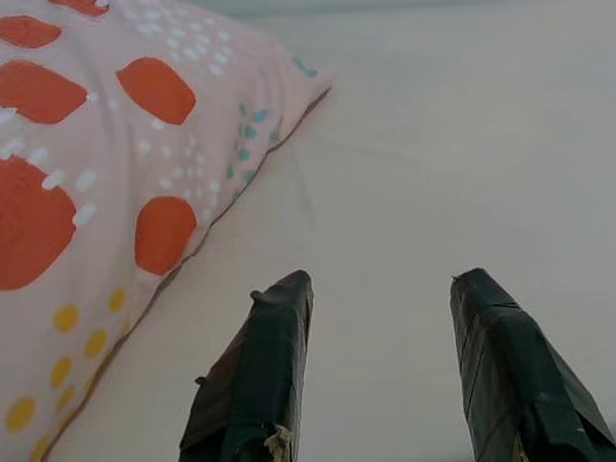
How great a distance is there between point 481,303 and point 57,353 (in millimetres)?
247

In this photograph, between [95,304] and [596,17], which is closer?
[95,304]

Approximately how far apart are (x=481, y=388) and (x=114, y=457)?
249 mm

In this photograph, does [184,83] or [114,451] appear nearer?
[114,451]

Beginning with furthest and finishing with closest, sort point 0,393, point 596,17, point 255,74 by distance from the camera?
1. point 596,17
2. point 255,74
3. point 0,393

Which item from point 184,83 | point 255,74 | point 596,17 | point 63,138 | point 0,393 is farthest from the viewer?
point 596,17

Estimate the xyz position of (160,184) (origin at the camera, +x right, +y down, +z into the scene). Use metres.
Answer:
(-0.103, -0.032, 0.344)

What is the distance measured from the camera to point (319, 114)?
0.567 metres

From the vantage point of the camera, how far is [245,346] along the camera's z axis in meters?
0.076

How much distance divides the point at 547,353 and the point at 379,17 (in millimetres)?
897

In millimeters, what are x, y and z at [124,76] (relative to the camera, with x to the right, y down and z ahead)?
(-134, -113, 360)

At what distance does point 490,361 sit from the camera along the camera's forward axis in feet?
0.250

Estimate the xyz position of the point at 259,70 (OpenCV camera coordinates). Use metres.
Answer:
(-0.049, -0.164, 0.497)

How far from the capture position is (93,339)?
286 millimetres

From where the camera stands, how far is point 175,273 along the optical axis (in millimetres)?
370

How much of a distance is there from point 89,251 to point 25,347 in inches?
2.40

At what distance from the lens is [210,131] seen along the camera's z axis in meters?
0.407

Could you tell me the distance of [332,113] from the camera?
56.7 cm

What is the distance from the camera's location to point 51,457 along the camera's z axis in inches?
10.62

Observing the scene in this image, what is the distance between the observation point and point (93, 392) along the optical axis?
0.297 meters

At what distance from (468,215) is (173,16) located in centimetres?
33.1

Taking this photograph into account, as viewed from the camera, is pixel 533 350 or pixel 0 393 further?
pixel 0 393
